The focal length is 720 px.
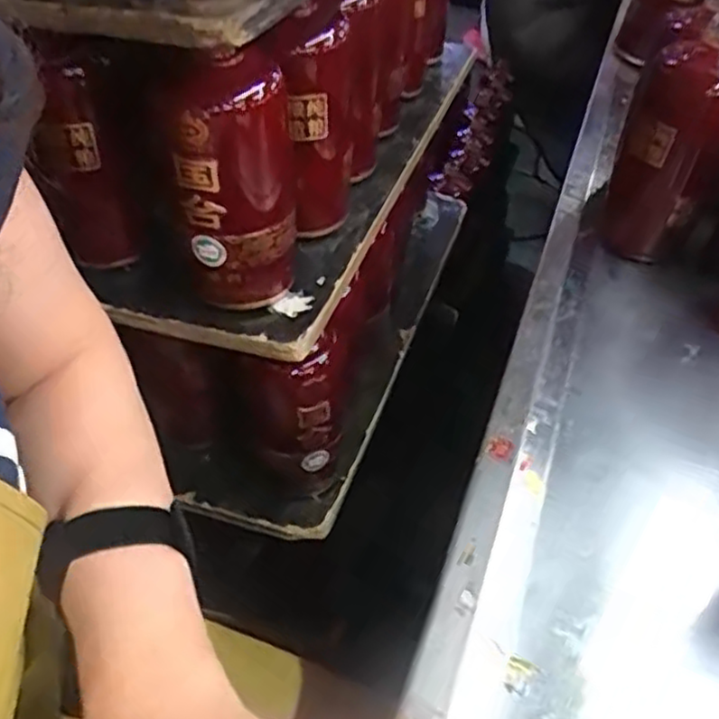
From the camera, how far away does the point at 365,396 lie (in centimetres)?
74.1

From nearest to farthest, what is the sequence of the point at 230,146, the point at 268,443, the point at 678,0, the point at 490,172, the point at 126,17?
the point at 126,17
the point at 230,146
the point at 268,443
the point at 678,0
the point at 490,172

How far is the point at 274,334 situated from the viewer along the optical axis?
49.8 cm

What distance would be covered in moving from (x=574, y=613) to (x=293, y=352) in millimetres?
239

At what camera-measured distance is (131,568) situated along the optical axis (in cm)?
30.3

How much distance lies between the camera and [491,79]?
146.7 cm

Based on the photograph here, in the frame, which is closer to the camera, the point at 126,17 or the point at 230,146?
the point at 126,17

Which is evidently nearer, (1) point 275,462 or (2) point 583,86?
(1) point 275,462

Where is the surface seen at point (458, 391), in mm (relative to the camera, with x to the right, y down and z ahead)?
(183, 59, 1320)

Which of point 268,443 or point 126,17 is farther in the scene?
point 268,443

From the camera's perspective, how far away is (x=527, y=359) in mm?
517

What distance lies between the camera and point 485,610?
1.253 feet

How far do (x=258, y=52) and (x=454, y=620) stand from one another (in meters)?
0.344

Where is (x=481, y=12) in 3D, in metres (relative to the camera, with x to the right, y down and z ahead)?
(0.266, -0.753, 1.551)

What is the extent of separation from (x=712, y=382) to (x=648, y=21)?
0.513 m

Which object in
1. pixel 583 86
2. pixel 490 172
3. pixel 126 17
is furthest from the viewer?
pixel 490 172

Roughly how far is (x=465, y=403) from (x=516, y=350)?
2.683 ft

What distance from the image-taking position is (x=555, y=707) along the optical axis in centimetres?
35.0

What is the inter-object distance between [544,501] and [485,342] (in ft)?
2.627

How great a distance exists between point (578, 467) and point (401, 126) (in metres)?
0.421

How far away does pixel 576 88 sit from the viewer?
118.8 cm

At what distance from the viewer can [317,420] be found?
56.2cm

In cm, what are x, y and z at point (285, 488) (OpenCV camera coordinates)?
(-6.7, 11.7, 65.1)
